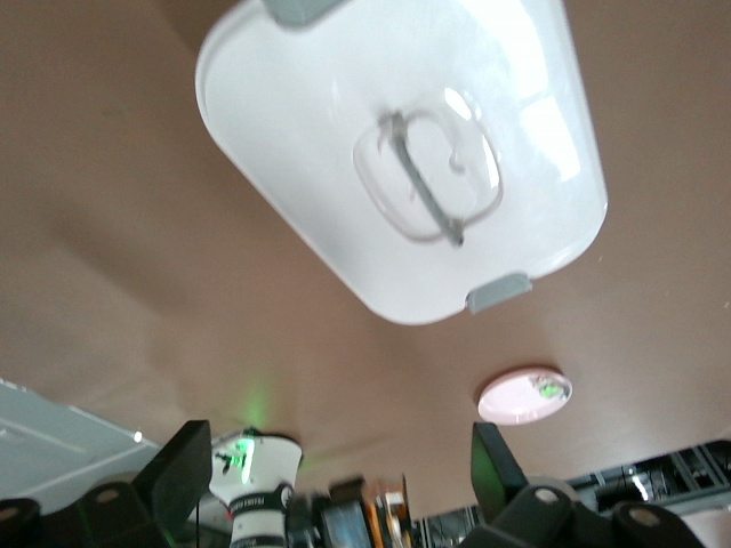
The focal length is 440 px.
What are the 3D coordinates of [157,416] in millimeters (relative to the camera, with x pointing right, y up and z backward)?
(-401, -260, -831)

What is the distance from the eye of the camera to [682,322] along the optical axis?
2.479ft

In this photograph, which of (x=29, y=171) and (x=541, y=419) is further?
(x=541, y=419)

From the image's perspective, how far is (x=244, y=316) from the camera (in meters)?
0.656

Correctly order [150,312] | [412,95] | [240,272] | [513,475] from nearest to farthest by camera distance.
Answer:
[513,475] → [412,95] → [240,272] → [150,312]

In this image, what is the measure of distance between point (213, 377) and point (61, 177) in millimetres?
400

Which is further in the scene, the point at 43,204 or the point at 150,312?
the point at 150,312

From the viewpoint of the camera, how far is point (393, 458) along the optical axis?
3.403 ft

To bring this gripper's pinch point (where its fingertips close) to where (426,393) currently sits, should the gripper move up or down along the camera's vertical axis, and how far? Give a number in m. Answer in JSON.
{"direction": "down", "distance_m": 0.157}

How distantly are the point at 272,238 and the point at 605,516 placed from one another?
498 millimetres

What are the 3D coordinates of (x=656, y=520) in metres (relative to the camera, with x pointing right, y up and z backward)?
(0.062, -0.052, -0.094)

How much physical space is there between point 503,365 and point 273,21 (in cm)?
69.4

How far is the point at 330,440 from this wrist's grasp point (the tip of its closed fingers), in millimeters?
836

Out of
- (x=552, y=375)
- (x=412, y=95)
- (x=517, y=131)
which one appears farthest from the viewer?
(x=552, y=375)

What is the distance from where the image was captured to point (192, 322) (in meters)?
0.657

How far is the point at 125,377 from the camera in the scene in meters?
0.737

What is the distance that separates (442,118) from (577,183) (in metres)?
0.129

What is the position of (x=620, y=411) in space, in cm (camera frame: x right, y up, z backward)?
(55.4, -29.3, -96.7)

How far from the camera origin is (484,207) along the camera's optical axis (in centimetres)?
36.6

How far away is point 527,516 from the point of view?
3.86 inches

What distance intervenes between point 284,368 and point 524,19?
62.5cm

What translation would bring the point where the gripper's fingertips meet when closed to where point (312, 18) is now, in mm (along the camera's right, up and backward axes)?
(-22, 213, -90)

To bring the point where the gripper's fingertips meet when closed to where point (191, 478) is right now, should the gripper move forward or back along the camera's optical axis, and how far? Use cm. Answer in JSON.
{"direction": "back", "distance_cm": 2.9}

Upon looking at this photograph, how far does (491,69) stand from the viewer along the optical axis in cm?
28.6

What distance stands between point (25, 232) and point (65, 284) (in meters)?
0.089

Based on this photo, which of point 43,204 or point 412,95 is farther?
point 43,204

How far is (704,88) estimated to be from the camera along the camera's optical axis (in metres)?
0.465
